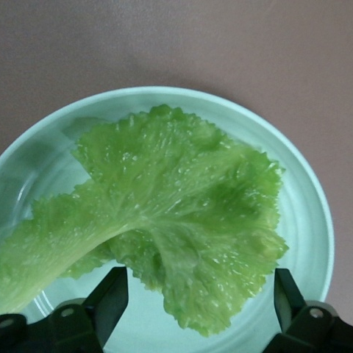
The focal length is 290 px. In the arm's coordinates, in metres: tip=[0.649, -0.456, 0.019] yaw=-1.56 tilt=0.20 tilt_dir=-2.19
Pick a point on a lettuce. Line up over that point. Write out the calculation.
Lettuce: pixel (165, 221)
Spot straight below the gripper: (200, 287)
Error right in the picture: about -0.018 m
Error up in the picture: about 0.040 m
Picture right, in the arm's axes = (cos(yaw), sin(yaw)) = (cos(-1.56), sin(-1.56)) = (0.011, -1.000)
Picture up, in the arm's axes = (-sin(yaw), cos(yaw)) = (1.000, 0.011)
Move = error right * picture right + error up * picture up = -0.018 * (0.011, -1.000) + 0.040 * (1.000, 0.011) = (0.040, 0.018) m
Goal = tip + move = (0.649, -0.456) + (0.040, 0.018) = (0.689, -0.438) m
Distance to move = sqrt(0.040^2 + 0.018^2) = 0.044 m
Already lined up (within 0.02 m)? 0.044 >= 0.02, so no
